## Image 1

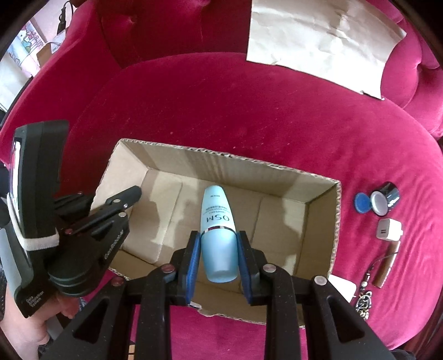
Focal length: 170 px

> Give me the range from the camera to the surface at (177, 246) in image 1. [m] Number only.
0.178
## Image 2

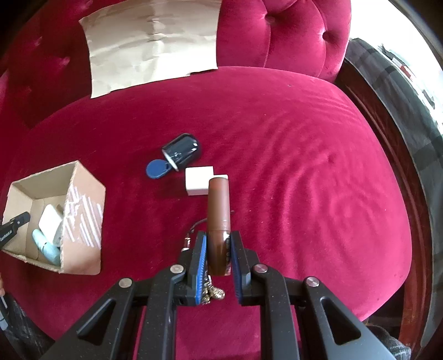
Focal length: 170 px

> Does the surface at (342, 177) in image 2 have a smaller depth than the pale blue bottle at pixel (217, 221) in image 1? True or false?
false
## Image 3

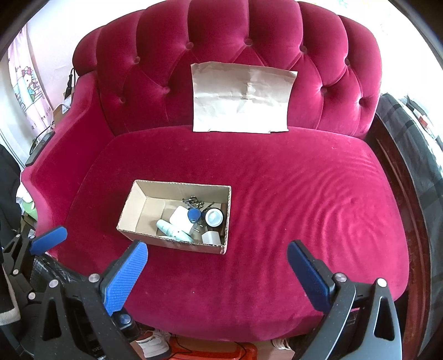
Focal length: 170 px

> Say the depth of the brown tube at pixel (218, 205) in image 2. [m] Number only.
0.120
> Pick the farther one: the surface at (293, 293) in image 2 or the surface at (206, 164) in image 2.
surface at (206, 164) in image 2
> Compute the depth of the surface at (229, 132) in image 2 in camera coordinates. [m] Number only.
0.236
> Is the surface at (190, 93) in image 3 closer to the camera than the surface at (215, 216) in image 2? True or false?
false
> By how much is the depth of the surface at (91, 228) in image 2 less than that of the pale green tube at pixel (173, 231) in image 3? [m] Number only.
0.167
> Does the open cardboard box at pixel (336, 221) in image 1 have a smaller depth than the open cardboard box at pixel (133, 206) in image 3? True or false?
true
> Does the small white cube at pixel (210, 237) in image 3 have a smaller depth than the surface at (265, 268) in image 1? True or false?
false
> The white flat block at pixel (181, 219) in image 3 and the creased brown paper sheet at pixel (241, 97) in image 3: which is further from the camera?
creased brown paper sheet
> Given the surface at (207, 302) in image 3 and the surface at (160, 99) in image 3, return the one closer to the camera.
surface at (207, 302) in image 3
